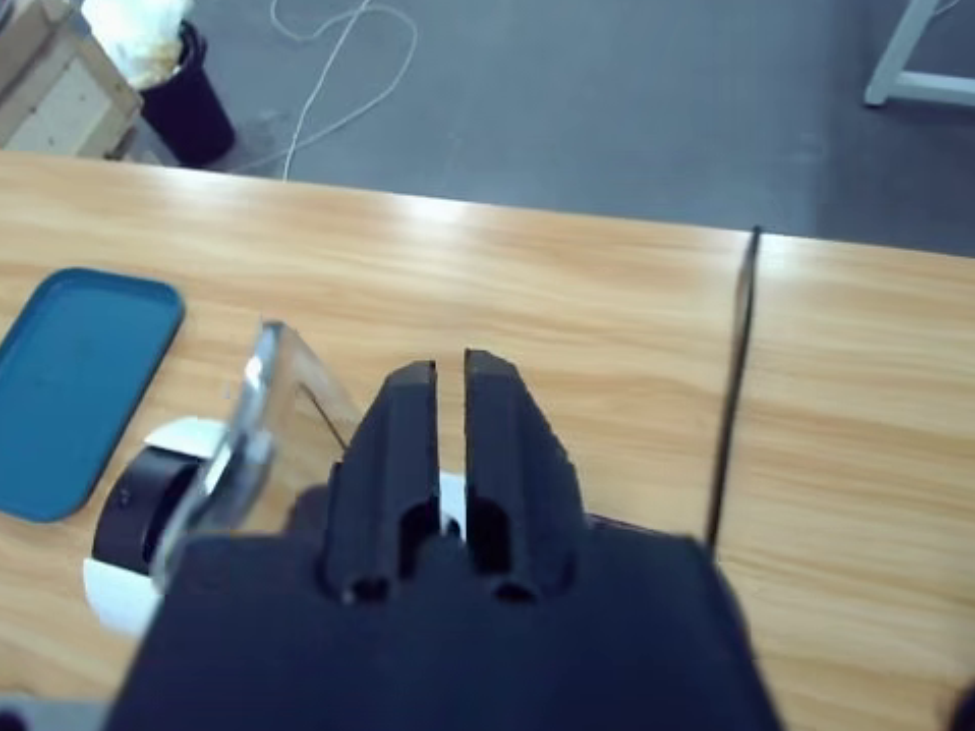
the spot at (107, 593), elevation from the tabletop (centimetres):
21
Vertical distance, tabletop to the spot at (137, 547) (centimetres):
22
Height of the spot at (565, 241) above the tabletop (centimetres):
0
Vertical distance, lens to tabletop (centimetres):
44
